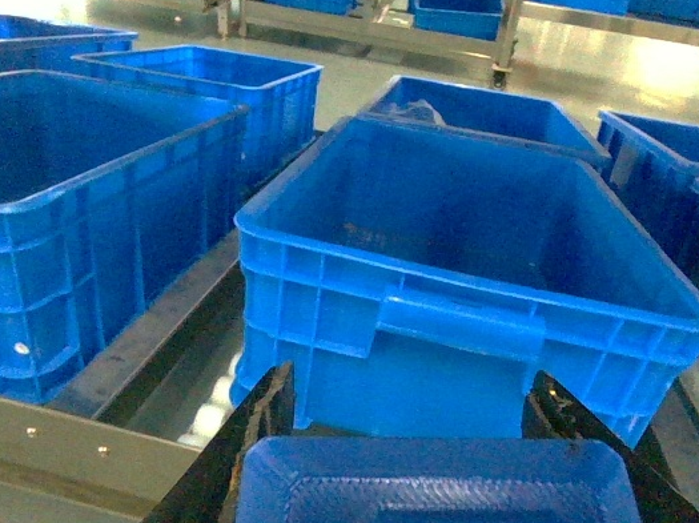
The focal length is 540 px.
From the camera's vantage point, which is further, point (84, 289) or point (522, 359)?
point (84, 289)

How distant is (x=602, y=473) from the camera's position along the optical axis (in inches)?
2.40

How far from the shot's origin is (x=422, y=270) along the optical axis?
1.076ft

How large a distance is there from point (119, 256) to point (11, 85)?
40.3cm

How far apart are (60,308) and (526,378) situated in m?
0.336

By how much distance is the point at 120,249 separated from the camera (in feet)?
1.509

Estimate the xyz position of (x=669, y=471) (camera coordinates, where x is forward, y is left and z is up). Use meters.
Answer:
(0.398, -0.243, -0.161)

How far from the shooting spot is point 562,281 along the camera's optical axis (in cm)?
62.1

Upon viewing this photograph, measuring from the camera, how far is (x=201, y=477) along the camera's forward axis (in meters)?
0.070

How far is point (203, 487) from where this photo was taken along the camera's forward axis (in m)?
0.068

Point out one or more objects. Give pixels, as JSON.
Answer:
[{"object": "empty blue bin", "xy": [473, 253]}]

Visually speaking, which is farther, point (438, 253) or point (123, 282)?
point (438, 253)

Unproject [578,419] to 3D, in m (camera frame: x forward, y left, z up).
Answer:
(0.086, -0.037, -0.026)

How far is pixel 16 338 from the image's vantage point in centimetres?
38.0

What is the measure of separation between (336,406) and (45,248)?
23.0 centimetres

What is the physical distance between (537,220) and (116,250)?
1.699 feet

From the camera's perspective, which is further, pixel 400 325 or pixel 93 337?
pixel 93 337

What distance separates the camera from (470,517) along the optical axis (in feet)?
0.190
